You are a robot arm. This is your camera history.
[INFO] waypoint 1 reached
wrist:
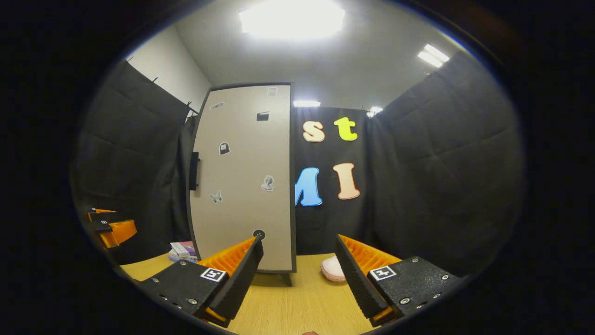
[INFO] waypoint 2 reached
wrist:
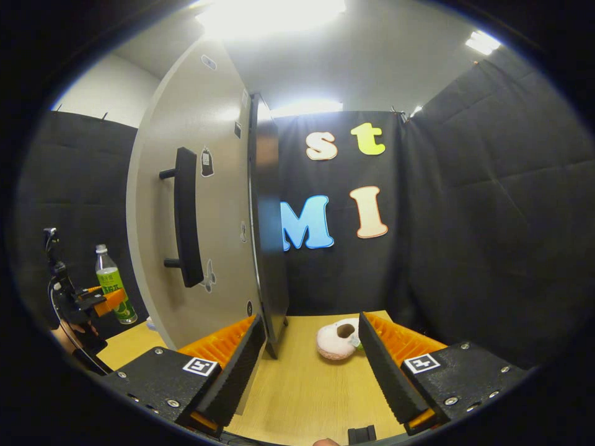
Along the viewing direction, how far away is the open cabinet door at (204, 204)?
In this image, the depth of the open cabinet door at (204, 204) is roughly 25.9 cm.
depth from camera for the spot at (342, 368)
The range from the camera to the spot at (342, 368) is 41.2 cm.
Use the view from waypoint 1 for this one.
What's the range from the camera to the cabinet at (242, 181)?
The range from the camera to the cabinet at (242, 181) is 45.6 cm.
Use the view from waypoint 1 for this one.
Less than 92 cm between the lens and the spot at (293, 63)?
No.
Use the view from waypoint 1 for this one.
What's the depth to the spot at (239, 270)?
Relative to the camera, the spot at (239, 270) sits at a depth of 8.4 cm.
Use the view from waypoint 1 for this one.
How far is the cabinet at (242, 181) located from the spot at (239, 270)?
The vector from the cabinet at (242, 181) to the spot at (239, 270) has a length of 39.9 cm.
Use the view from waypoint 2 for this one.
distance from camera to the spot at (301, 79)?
The camera depth at the spot at (301, 79) is 182.6 cm.
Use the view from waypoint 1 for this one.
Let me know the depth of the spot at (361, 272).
The spot at (361, 272) is at a depth of 7.7 cm.
